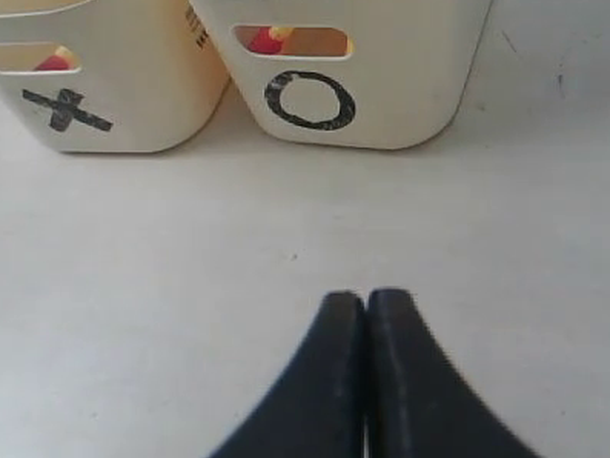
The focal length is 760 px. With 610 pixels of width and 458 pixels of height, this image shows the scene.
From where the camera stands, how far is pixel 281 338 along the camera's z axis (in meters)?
0.455

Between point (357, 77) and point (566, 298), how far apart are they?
0.178 metres

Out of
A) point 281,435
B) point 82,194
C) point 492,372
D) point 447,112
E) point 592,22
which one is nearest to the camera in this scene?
point 281,435

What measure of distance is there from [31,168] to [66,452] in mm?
254

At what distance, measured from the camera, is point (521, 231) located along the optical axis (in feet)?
1.479

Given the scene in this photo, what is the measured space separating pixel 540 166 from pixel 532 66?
0.319 feet

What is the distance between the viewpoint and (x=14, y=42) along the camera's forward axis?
1.638 ft

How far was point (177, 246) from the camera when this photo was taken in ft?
1.716

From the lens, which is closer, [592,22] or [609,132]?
[609,132]

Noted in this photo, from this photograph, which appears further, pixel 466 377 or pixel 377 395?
pixel 466 377

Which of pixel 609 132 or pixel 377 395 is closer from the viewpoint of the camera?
pixel 377 395

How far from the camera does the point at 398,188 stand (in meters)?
0.498

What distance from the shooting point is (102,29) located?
48.1cm

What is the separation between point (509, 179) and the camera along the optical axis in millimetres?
477

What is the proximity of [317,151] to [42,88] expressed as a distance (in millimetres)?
196

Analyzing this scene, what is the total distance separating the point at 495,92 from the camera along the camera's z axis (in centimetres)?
52.7

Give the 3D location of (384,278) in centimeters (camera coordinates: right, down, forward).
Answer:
(4.8, 3.0, 45.8)

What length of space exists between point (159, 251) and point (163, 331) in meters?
0.064

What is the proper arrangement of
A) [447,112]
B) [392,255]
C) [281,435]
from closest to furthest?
[281,435] → [392,255] → [447,112]

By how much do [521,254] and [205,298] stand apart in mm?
197

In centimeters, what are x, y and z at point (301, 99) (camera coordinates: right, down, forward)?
(-0.2, -8.5, 49.3)

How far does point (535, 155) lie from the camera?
0.482 meters

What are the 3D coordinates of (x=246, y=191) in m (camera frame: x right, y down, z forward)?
(-0.041, -0.027, 0.537)
